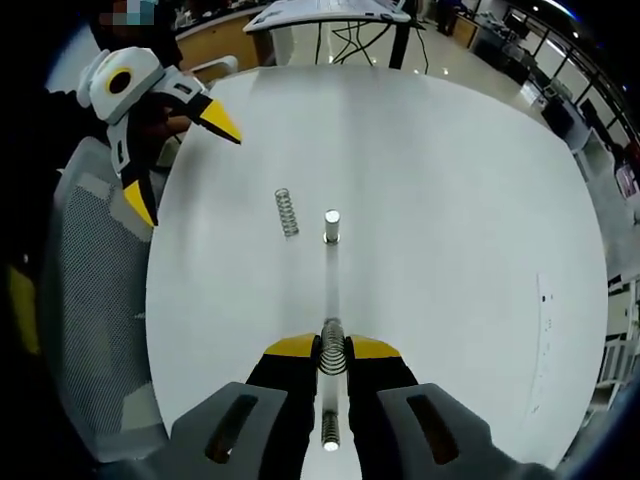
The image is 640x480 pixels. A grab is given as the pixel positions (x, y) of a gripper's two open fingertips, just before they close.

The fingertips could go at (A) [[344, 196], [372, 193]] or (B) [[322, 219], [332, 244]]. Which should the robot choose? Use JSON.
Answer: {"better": "B", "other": "misses"}

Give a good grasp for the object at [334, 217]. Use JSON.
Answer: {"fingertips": [[320, 216], [343, 244]]}

